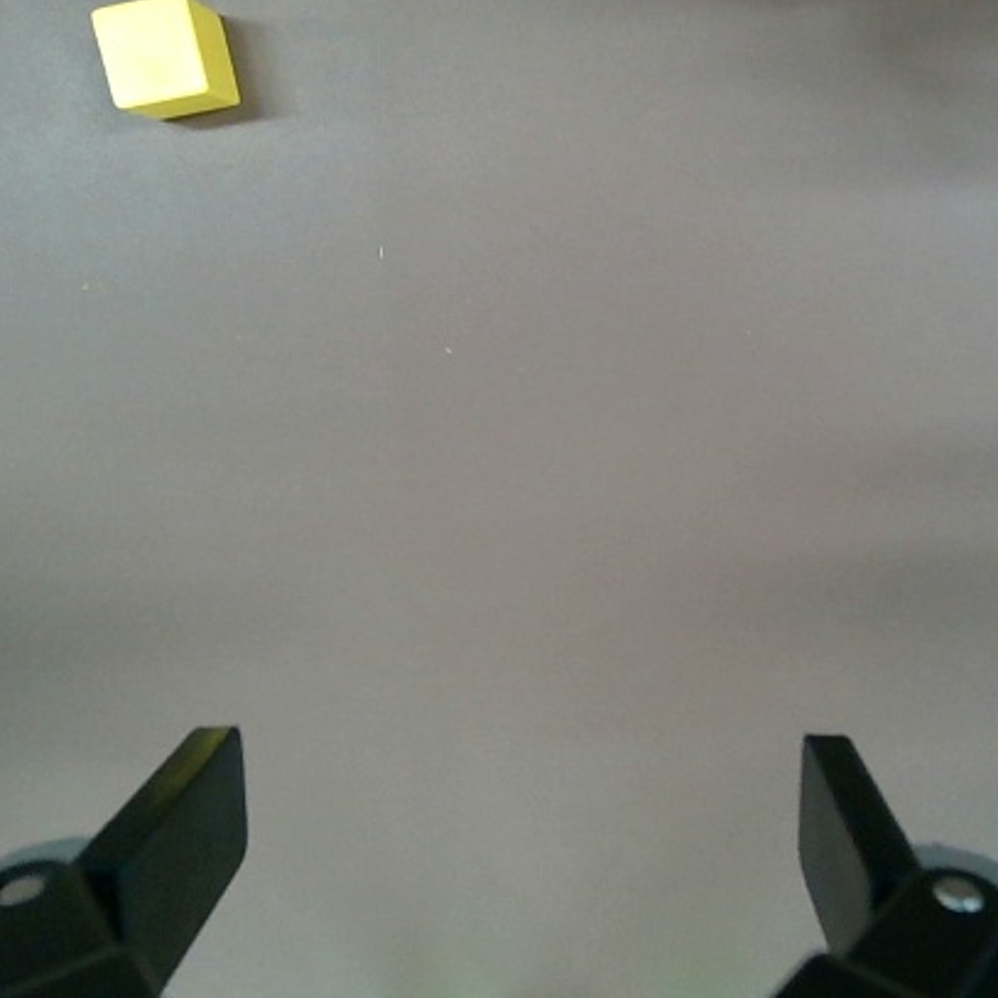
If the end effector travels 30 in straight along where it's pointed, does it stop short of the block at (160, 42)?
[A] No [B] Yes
A

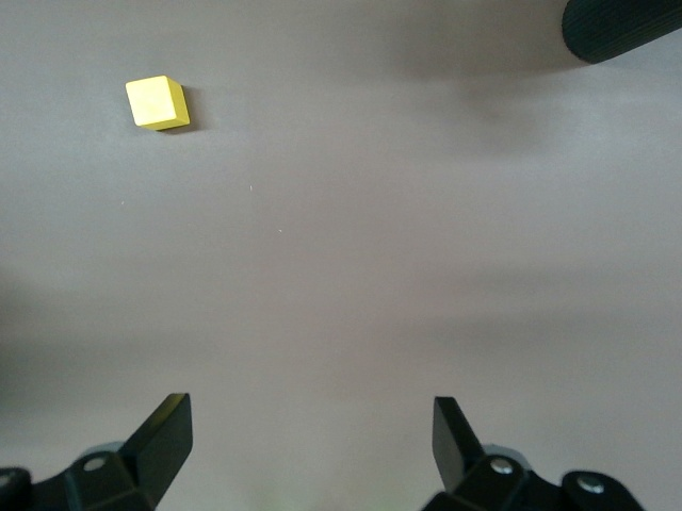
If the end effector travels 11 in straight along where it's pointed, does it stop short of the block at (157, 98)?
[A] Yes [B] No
A

